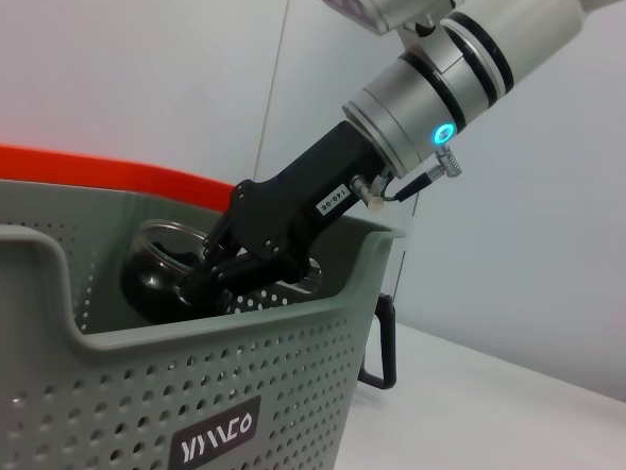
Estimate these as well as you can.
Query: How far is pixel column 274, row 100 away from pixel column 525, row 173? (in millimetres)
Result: about 440 millimetres
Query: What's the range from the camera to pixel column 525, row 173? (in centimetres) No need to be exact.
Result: about 95 centimetres
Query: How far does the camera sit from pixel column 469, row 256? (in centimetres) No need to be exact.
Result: about 99 centimetres
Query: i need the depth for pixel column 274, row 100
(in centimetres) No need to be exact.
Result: about 69 centimetres
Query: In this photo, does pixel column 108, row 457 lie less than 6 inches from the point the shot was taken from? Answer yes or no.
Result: no
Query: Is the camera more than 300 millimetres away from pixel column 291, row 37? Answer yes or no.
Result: yes
